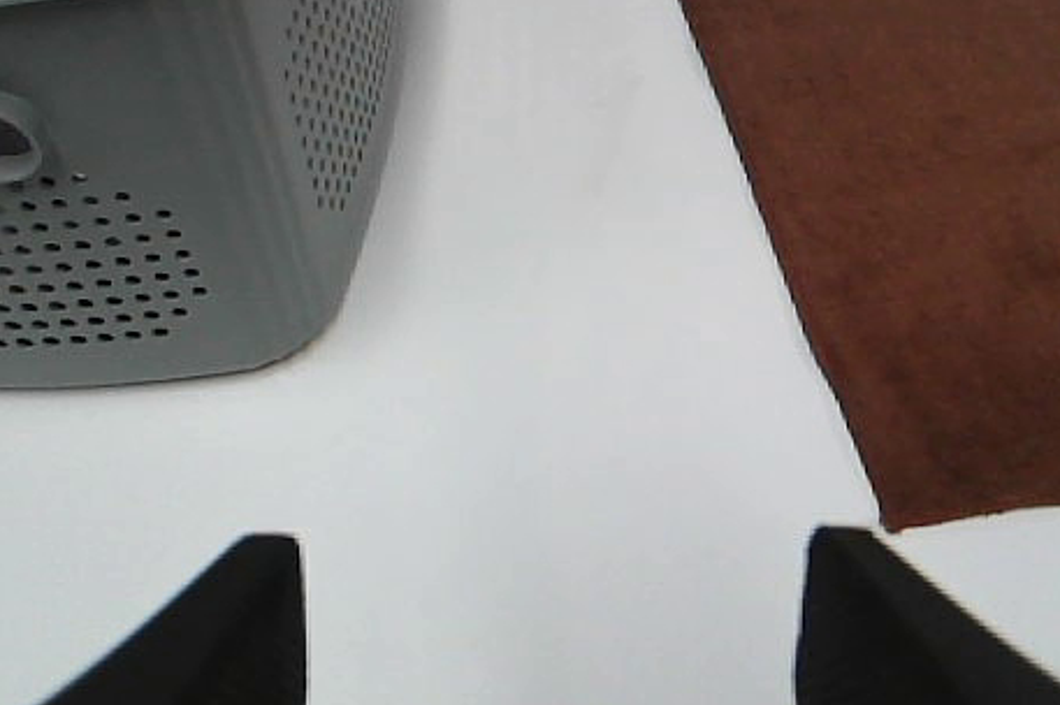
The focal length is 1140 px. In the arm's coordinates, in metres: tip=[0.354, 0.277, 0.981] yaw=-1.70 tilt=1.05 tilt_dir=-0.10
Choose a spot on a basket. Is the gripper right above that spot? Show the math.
Basket: at (198, 91)
Going straight down, the gripper lands: below the picture
Error right in the picture ≈ -0.111 m
Error up in the picture ≈ 0.227 m
Picture right, in the arm's axes = (cos(yaw), sin(yaw)) = (cos(-1.70), sin(-1.70)) = (-0.129, -0.992)
Picture up, in the arm's axes = (-sin(yaw), cos(yaw)) = (0.992, -0.129)
Move = error right × picture right + error up × picture up = -0.111 × (-0.129, -0.992) + 0.227 × (0.992, -0.129) = (0.240, 0.081) m
New position = tip + move = (0.354, 0.277) + (0.240, 0.081) = (0.594, 0.358) m
Length of the move = √(0.240² + 0.081²) = 0.253 m
Lined up (within 0.02 m)? 0.253 ≥ 0.02, so no
